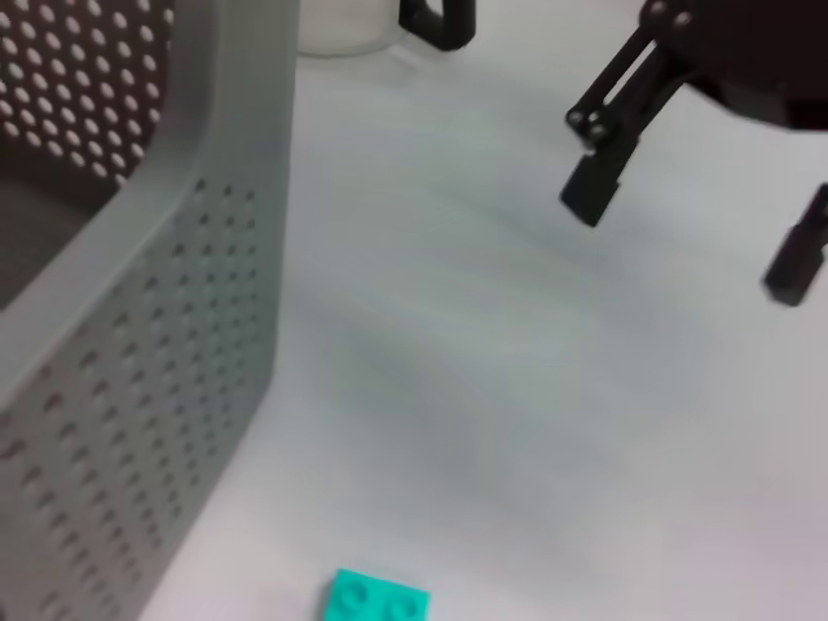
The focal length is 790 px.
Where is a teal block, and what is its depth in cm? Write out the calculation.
Pixel: (360, 598)
Endpoints: (330, 595), (428, 595)
Size in pixels = 428 - 330 = 98 px
Actual size ≈ 3.1 cm
Depth = focal length * actual size / size in pixels = 790 * 3.1 / 98 = 25.0 cm
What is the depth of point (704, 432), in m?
0.311
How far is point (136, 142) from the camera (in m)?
0.278
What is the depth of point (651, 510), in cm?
28.7
